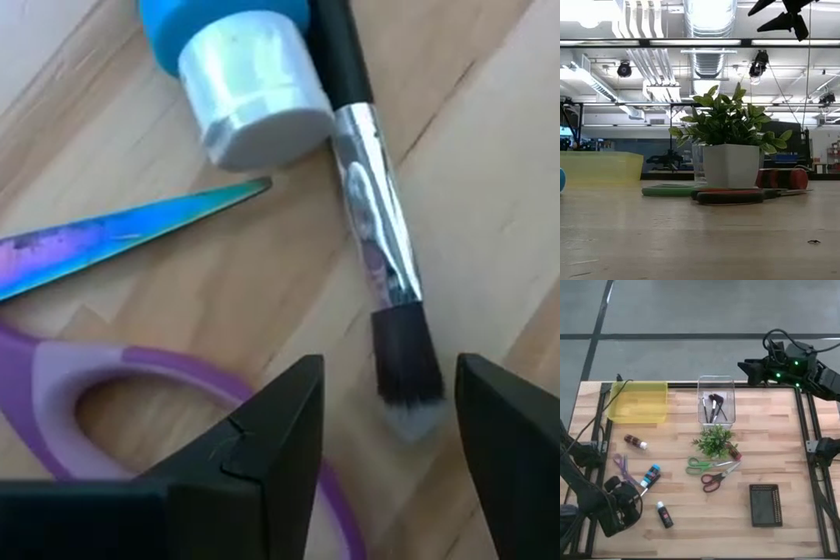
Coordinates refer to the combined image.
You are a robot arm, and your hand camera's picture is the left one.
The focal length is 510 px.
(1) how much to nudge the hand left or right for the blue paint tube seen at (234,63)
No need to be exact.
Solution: Approximately 3 cm to the left.
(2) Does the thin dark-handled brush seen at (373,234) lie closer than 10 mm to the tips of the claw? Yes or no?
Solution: no
